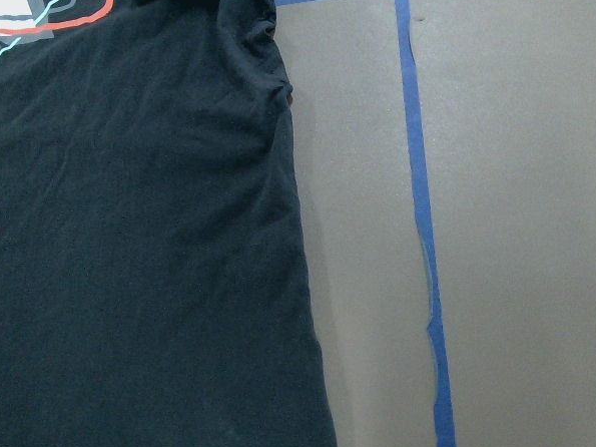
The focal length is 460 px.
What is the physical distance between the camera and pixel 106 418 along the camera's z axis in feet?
0.889

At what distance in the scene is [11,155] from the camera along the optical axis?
0.349 meters

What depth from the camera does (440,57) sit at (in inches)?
12.56

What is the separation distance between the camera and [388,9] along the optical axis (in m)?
0.341

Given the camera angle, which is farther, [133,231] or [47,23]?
[47,23]

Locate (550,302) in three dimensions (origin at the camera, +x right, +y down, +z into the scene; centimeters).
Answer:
(13.9, 4.3, 25.4)

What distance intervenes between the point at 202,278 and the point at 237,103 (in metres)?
0.123

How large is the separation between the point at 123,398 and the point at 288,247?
13.2 cm

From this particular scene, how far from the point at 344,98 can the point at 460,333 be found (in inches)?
6.73

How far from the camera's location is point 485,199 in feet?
0.916

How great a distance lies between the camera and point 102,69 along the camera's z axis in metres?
0.363

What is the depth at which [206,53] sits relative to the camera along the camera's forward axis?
1.152ft

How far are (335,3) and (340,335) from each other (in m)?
0.246

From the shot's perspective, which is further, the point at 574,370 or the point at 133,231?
the point at 133,231

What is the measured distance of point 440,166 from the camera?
0.292 metres

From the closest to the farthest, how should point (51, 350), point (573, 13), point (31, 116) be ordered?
point (51, 350) < point (573, 13) < point (31, 116)

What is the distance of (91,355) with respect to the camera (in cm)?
28.6

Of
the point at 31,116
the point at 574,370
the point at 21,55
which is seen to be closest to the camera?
the point at 574,370

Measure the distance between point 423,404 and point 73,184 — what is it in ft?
0.894

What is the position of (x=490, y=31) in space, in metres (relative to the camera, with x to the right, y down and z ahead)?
(0.133, -0.132, 0.319)

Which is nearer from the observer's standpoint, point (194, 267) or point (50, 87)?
point (194, 267)

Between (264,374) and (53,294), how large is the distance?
0.503 ft

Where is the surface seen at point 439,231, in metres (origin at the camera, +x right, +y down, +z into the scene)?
(0.085, 0.005, 0.278)
